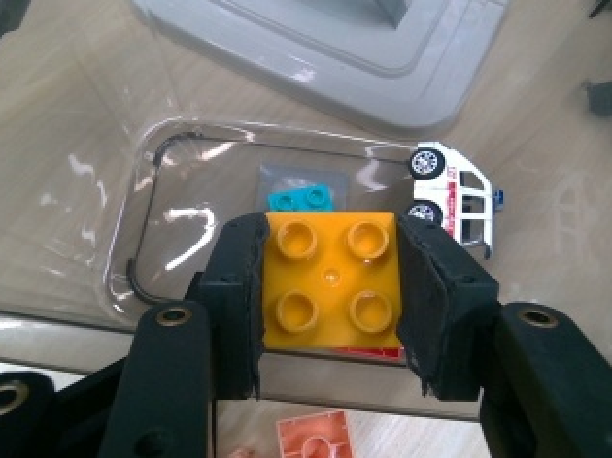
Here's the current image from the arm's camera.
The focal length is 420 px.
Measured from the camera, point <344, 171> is 9.9 inches away.
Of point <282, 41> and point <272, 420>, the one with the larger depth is point <282, 41>.
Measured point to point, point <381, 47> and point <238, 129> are 4.3 inches apart.
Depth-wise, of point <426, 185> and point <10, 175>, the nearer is point <426, 185>.
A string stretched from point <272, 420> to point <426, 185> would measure 5.4 inches.
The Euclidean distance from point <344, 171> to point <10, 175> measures 7.7 inches.
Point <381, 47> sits 10.8 inches from the camera.
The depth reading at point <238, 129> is 10.1 inches.
